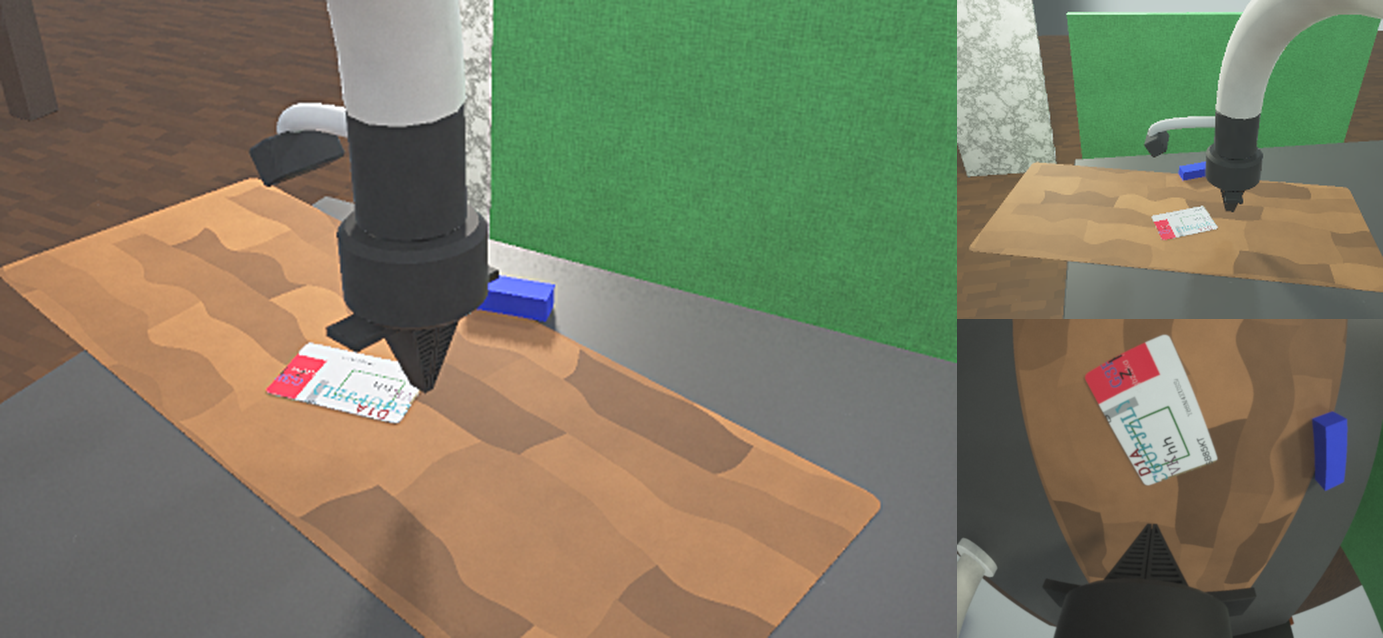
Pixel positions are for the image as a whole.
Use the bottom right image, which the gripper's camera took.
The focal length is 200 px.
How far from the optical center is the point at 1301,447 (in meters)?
0.127

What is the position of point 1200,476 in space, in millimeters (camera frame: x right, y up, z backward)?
(22, 2, -142)

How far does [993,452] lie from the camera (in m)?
0.130

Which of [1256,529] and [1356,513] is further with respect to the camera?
[1356,513]

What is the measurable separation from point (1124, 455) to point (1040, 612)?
545mm

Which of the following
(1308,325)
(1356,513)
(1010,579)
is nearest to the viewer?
(1308,325)

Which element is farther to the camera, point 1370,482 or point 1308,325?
point 1370,482

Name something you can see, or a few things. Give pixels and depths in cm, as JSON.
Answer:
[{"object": "block", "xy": [1330, 449], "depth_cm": 10.9}, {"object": "card", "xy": [1153, 410], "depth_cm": 11.6}]

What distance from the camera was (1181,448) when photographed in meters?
0.129

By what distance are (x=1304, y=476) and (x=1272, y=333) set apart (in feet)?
0.359

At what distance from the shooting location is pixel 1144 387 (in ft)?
0.353

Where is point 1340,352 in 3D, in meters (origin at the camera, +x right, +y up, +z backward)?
(0.115, 0.086, -0.085)

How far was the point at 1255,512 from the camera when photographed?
0.161 metres

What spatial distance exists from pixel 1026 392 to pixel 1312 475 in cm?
22.3

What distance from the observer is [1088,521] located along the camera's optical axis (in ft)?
0.555

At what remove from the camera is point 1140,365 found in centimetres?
10.1

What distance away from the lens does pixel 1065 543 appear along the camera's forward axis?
191 millimetres

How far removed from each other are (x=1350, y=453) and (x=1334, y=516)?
0.077 meters
